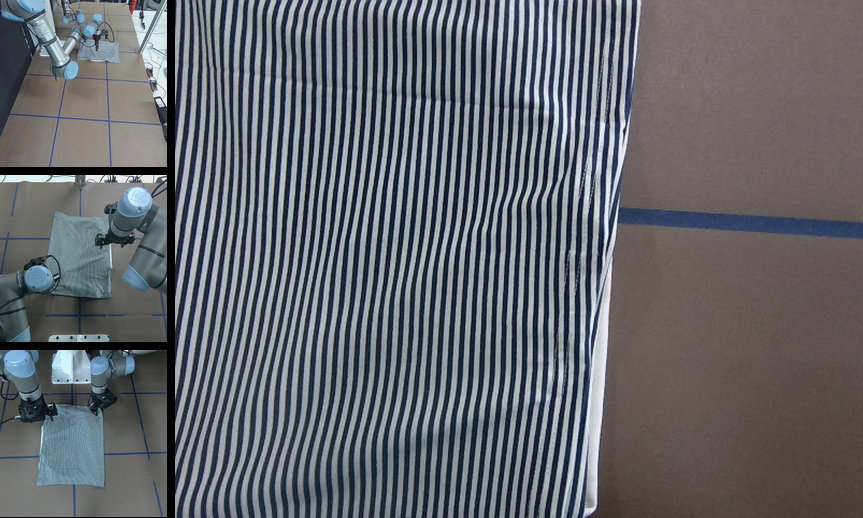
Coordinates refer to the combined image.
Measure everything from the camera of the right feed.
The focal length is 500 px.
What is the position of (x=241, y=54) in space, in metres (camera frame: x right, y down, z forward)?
(-0.176, -0.127, 0.312)

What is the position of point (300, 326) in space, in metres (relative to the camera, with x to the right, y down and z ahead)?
(-0.135, 0.042, 0.306)

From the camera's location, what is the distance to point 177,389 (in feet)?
0.998

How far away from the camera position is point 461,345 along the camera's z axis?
0.987 feet

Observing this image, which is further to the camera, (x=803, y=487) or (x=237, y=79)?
(x=237, y=79)

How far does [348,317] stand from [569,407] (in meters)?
0.145

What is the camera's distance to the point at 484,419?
294mm

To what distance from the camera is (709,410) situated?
11.63 inches

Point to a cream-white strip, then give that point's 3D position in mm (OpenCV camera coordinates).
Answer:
[595,410], at (45, 91, 297)

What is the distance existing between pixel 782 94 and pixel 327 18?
286mm

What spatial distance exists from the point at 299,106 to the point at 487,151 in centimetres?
12.3

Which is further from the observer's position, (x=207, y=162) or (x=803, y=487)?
(x=207, y=162)

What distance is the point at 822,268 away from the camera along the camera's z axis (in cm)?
29.8

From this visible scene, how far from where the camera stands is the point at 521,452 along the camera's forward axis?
295 millimetres

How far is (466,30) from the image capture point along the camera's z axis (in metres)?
0.307

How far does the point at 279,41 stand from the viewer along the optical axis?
312 mm

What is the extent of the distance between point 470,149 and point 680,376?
187 mm
